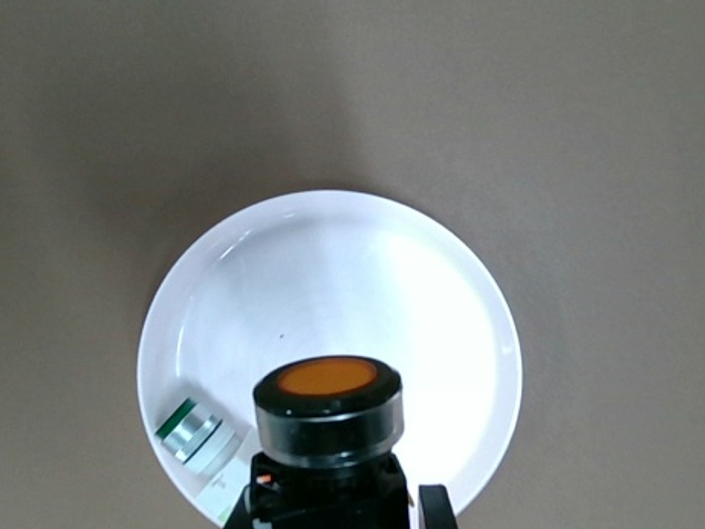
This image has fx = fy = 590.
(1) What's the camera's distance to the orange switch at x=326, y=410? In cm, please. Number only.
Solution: 12.6
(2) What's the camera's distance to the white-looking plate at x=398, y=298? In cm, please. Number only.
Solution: 29.2
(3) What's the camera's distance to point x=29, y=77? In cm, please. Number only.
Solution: 28.7
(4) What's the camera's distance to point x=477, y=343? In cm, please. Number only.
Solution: 29.1
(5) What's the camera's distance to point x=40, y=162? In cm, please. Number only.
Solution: 29.1
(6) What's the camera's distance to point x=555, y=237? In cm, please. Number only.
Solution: 29.1
